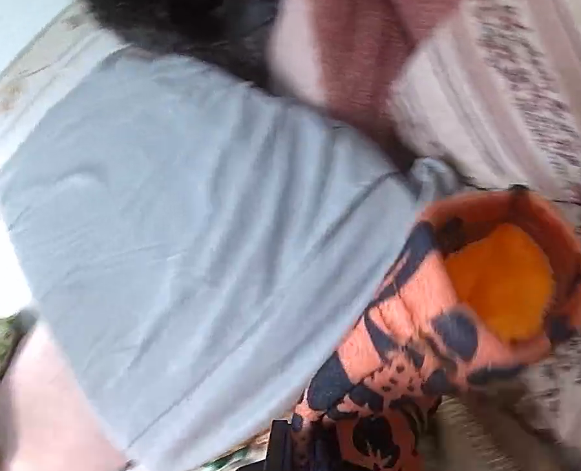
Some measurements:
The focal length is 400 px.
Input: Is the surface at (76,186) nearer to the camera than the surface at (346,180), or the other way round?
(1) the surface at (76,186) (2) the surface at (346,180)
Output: (2)
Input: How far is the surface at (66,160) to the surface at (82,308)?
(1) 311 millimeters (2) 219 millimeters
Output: (2)
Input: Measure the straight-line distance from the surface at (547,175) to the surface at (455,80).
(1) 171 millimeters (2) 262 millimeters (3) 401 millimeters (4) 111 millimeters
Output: (4)
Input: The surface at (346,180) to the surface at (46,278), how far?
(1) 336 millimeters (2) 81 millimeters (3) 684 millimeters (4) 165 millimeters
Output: (1)
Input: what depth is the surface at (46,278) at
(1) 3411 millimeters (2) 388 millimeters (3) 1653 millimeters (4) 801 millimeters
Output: (2)
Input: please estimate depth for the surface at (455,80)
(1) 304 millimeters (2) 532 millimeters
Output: (1)
